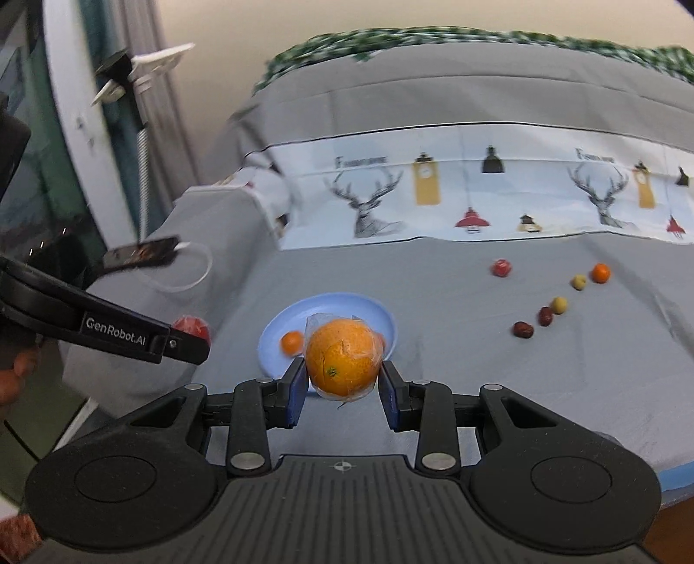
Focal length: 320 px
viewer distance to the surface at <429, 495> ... 2 inches
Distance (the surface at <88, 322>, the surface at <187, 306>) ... 14 inches
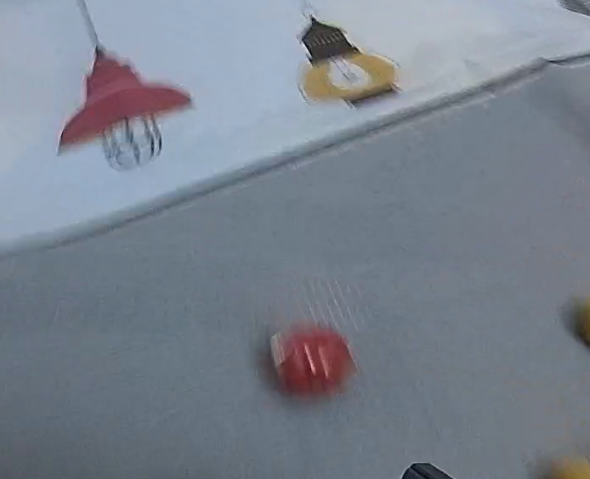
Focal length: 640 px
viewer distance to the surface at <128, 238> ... 12 inches
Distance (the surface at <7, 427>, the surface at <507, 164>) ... 11 inches
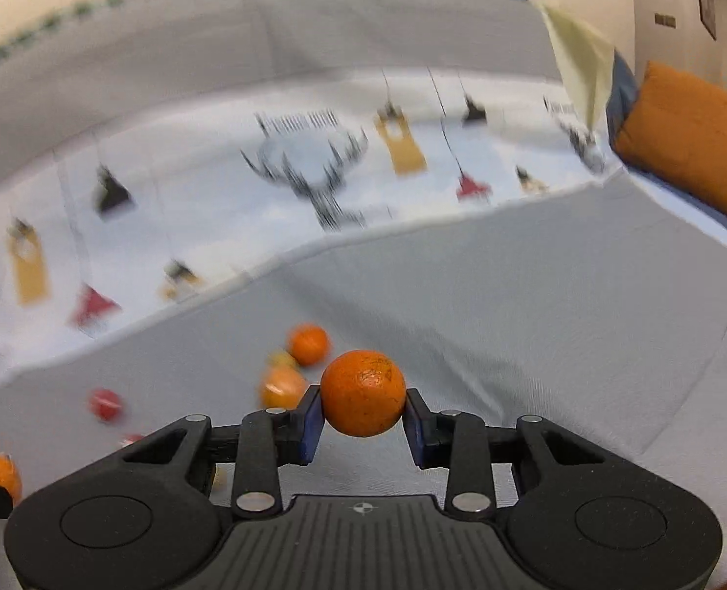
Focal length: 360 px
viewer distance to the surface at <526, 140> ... 25 inches
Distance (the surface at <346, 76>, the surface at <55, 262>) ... 20 inches
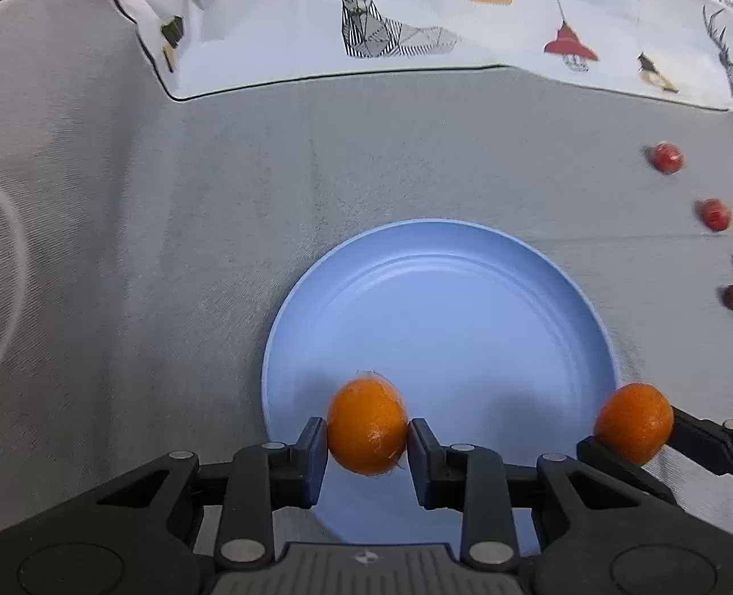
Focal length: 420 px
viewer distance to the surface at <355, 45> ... 15 inches
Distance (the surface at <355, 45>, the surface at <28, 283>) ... 14 inches
